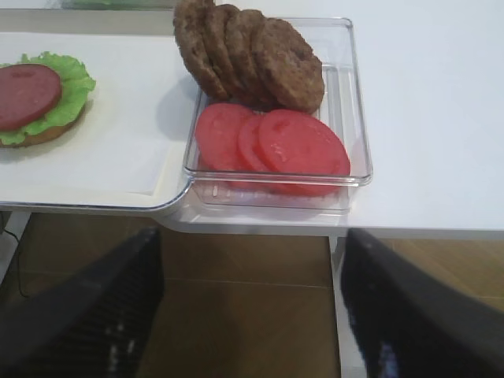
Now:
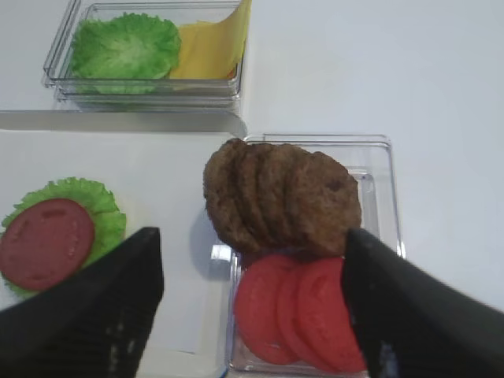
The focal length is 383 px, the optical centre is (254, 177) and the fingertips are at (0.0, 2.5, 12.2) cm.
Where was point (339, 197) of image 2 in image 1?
[304, 66]
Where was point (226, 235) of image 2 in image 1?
[193, 59]
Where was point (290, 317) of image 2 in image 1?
[251, 145]
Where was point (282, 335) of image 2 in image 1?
[242, 156]
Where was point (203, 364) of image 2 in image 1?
[162, 199]
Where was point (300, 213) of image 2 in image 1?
[265, 50]
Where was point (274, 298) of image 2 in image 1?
[236, 129]
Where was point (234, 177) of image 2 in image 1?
[203, 17]
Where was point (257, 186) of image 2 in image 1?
[225, 29]
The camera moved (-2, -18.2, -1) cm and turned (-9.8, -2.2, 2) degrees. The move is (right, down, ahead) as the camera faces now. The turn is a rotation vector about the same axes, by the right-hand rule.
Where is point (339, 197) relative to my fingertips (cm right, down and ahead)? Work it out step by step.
Same point in image 1: (304, 66)
Lens distortion: small
Corrected for the turn = (304, 66) rotated by (9.8, 2.2, -2) degrees = (318, -13)
Disparity in y = -13 - 197 = -210 px
Pixels from centre = -13 - 177 = -190 px
Depth = (focal length * move down - pixels from centre * move ahead) / disparity = (383 * (-18.2) - (-190) * (-1)) / (-210) = (-6970.6 - 190) / (-210) = -7160.6 / (-210) = 34.1 cm
Right of the camera = (x - centre x) * depth / focal length = (339 - 254) * 34.1 / 383 = 7.6 cm
Down from the camera = (y - centre y) * depth / focal length = (197 - 177) * 34.1 / 383 = 1.8 cm
From the fingertips = (right, down, depth) - fingertips = (7.6, 1.8, 34.1) - (0.0, 2.5, 12.2) = (7.6, -0.7, 21.9) cm
Would the fingertips close on that exact spot? no
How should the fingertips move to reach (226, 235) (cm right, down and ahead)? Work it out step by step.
Same point in image 1: (193, 59)
Lens distortion: small
Corrected for the turn = (193, 59) rotated by (9.8, 2.2, -2) degrees = (199, -14)
Disparity in y = -14 - 235 = -249 px
Pixels from centre = -14 - 177 = -191 px
Depth = (focal length * move down - pixels from centre * move ahead) / disparity = (383 * (-18.2) - (-191) * (-1)) / (-249) = (-6970.6 - 191) / (-249) = -7161.6 / (-249) = 28.8 cm
Right of the camera = (x - centre x) * depth / focal length = (226 - 254) * 28.8 / 383 = -2.1 cm
Down from the camera = (y - centre y) * depth / focal length = (235 - 177) * 28.8 / 383 = 4.4 cm
From the fingertips = (right, down, depth) - fingertips = (-2.1, 4.4, 28.8) - (0.0, 2.5, 12.2) = (-2.1, 1.9, 16.6) cm
Would the fingertips close on that exact spot? no
